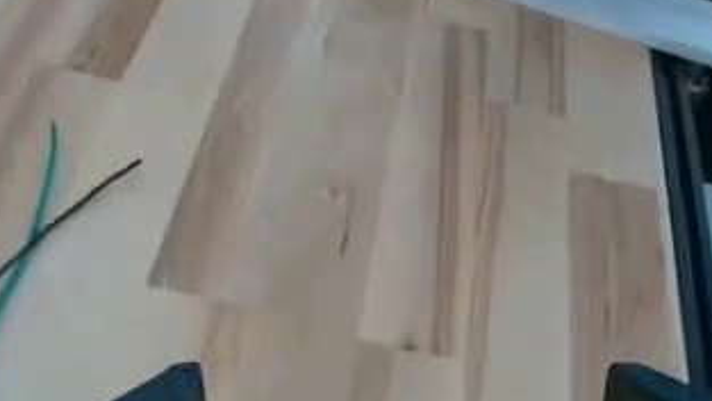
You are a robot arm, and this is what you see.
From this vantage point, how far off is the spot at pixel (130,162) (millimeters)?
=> Approx. 330 mm.
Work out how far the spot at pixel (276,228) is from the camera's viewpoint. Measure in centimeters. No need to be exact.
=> Approx. 32 cm.
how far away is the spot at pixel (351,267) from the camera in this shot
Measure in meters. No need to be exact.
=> Approx. 0.31 m.
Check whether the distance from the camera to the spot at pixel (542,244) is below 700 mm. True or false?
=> True.
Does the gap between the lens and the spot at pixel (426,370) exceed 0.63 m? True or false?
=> False.
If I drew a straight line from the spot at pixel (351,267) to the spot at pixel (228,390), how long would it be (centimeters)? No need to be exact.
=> Approx. 8 cm.
